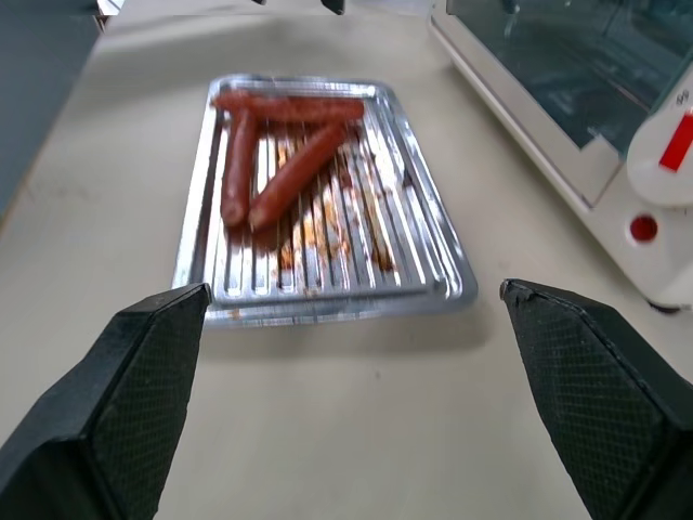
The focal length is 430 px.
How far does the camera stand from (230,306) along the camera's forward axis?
0.194 m

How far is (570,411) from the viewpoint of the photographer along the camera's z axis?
74mm

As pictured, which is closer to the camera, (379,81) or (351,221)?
(351,221)

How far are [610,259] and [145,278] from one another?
253mm

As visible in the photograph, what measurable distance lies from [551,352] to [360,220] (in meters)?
0.169

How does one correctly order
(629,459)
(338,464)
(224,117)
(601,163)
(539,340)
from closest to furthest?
(629,459) → (539,340) → (338,464) → (601,163) → (224,117)

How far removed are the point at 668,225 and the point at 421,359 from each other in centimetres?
11.9

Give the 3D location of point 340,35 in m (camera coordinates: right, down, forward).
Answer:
(0.000, -0.240, 0.454)

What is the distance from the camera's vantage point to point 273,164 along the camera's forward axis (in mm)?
269

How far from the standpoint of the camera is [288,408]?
0.563 feet

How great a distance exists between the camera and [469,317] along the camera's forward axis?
0.694 feet

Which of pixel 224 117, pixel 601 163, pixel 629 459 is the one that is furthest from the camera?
pixel 224 117

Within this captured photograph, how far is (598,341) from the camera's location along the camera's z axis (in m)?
0.068

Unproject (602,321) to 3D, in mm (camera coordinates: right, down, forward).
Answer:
(44, 10, 71)

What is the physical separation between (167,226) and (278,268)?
7.0 cm

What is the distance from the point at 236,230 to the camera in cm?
22.8

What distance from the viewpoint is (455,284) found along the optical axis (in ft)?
0.702

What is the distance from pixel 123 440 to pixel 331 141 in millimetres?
239

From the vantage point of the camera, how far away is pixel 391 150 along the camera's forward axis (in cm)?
29.1

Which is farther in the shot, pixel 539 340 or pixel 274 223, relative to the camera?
pixel 274 223

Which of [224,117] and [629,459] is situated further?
[224,117]

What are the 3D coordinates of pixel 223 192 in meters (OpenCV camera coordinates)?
(-0.065, -0.038, 0.238)
